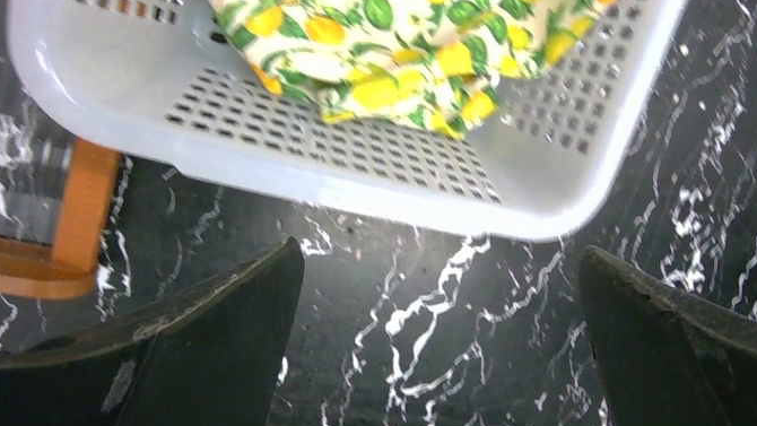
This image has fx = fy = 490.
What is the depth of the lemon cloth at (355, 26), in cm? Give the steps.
Physical span ≈ 19.8 cm
Opposite edges: (222, 26), (590, 26)
Apparent span = 590 − 222 = 368 px
Distance from the camera = focal length × physical span / apparent span = 490 × 19.8 / 368 = 26.4 cm
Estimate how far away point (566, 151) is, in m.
0.268
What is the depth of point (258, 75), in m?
0.278
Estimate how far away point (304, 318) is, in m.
0.346
